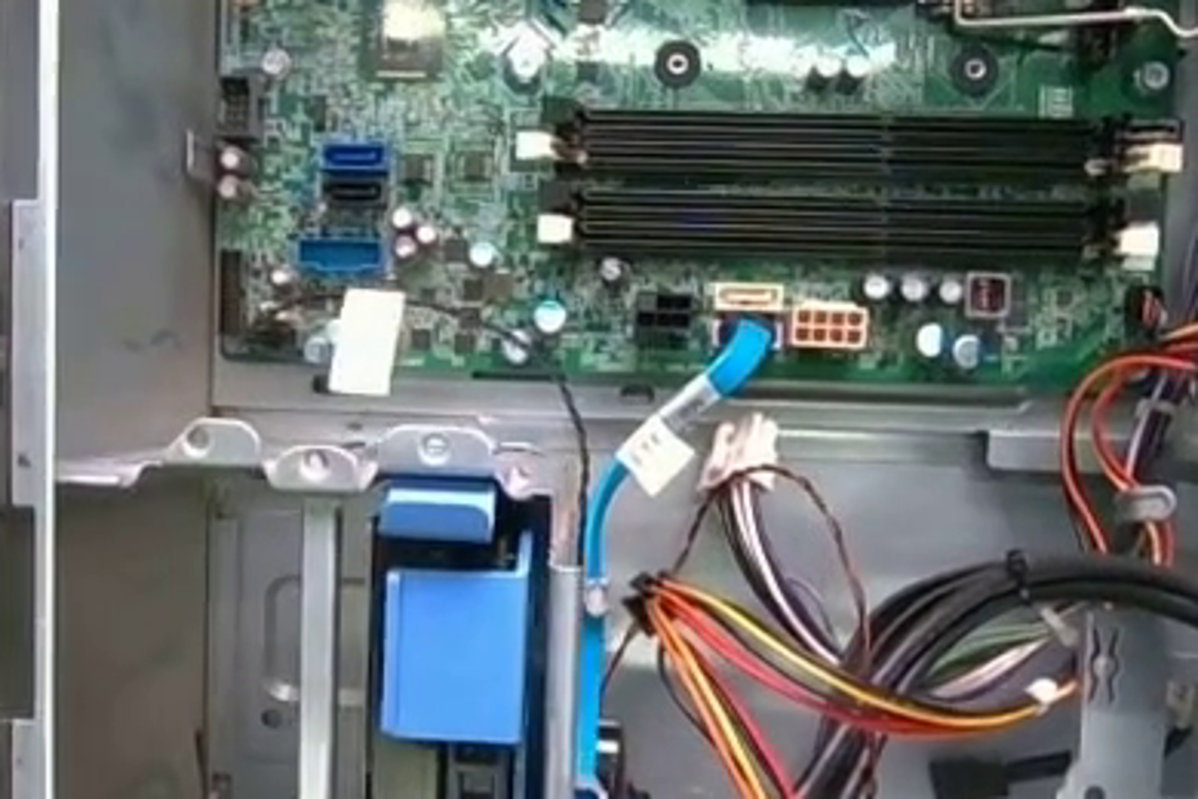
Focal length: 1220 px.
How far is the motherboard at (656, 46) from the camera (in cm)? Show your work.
Real span ≈ 24.3 cm
Opposite edges: (222, 37), (1174, 57)
Span in pixels = sqrt((1174 - 222)^2 + (57 - 37)^2) = 952 px
Distance from the camera = focal length * real span / span in pixels = 1220 * 24.3 / 952 = 31.1 cm
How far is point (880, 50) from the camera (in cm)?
30.8
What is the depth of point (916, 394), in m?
0.322
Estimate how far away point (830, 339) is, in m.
0.306
